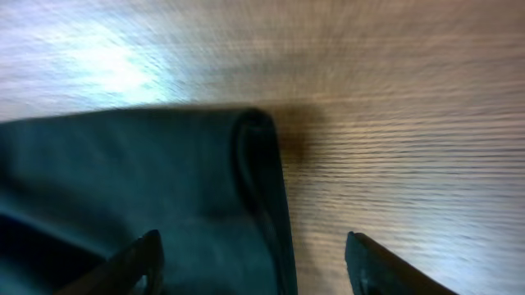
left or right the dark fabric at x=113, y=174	left
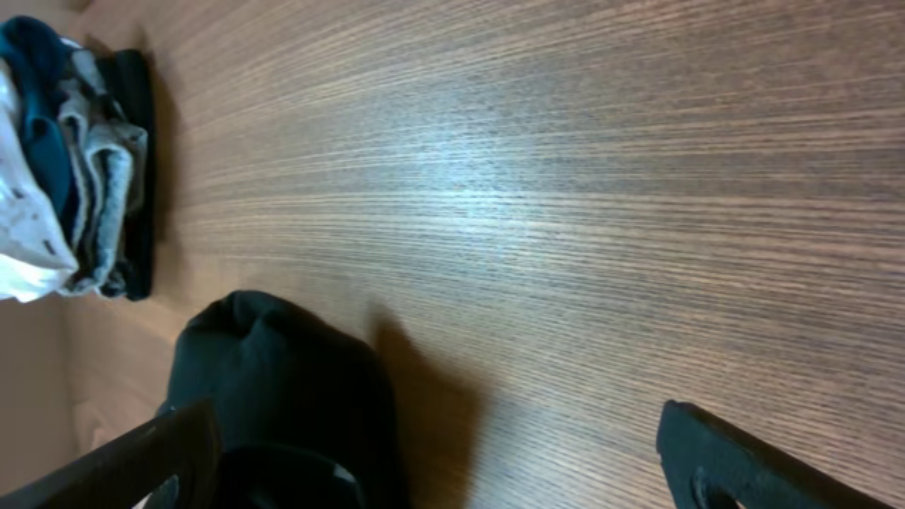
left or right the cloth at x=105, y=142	left
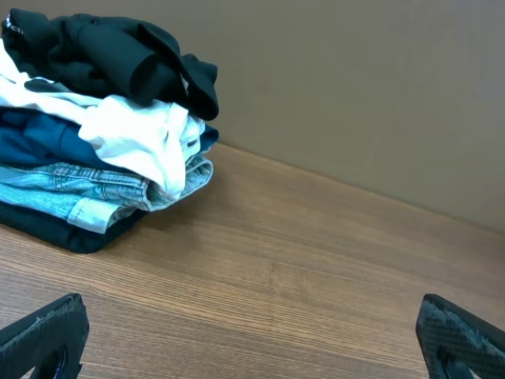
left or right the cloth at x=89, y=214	left
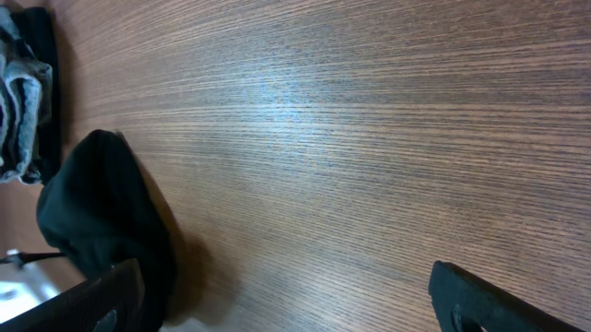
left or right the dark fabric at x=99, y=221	left
